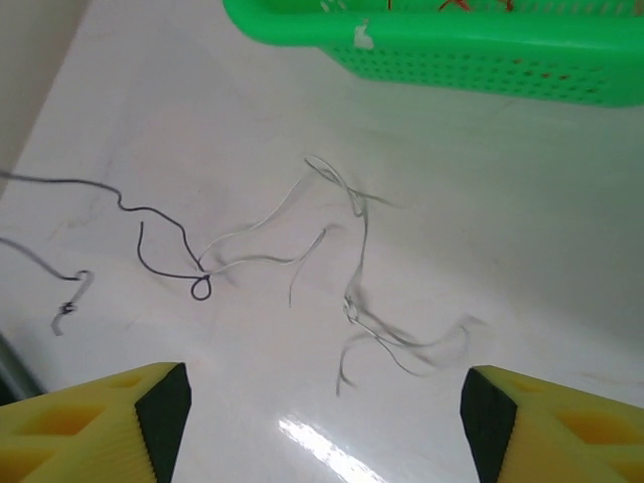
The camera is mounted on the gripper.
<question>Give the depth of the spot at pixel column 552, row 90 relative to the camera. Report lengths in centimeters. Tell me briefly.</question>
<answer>18.7 centimeters.</answer>
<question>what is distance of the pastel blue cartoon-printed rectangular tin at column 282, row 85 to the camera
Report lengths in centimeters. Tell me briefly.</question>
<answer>I can't spot any pastel blue cartoon-printed rectangular tin.</answer>
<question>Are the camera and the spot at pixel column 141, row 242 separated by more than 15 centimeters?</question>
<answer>Yes</answer>
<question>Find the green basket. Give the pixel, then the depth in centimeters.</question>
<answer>column 453, row 60, 18.8 centimeters</answer>
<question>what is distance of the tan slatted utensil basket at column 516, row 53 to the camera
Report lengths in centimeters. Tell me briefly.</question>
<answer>I don't see any tan slatted utensil basket in this image.</answer>
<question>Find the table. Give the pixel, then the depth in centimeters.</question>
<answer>column 543, row 201, 20.1 centimeters</answer>
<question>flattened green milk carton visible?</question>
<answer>No</answer>
